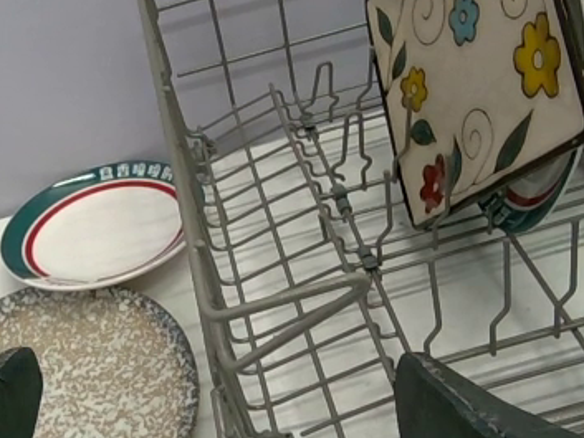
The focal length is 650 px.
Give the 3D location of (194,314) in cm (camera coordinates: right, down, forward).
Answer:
(-8.2, 8.1, 53.9)

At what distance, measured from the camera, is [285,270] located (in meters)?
0.54

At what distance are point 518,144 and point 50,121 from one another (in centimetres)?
43.5

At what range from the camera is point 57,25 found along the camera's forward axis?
0.57 m

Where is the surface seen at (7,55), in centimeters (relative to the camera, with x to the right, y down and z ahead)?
(-25.4, -14.6, 57.7)

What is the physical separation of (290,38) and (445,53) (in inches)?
7.94

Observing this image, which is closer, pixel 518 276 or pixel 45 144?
pixel 518 276

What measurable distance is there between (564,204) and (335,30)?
26.7cm

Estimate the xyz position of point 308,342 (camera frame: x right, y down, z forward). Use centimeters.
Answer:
(1.2, 9.4, 48.8)

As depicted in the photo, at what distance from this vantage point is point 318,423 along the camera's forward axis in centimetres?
44.3

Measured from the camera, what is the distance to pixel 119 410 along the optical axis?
1.556ft

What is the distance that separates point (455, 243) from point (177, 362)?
0.24m

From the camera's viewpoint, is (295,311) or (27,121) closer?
(295,311)

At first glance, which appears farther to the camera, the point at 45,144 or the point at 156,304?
the point at 45,144

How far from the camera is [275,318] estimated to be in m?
0.52

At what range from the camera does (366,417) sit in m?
0.44

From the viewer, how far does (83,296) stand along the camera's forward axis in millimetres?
558

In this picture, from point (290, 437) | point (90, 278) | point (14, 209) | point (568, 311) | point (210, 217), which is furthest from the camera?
point (14, 209)

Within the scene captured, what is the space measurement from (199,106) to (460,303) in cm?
32.3

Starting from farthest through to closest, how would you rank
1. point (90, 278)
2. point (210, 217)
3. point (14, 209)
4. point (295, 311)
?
point (14, 209)
point (210, 217)
point (90, 278)
point (295, 311)

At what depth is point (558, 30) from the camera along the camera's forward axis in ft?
1.22

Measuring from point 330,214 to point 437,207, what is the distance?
102 millimetres

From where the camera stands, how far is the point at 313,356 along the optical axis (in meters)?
0.48
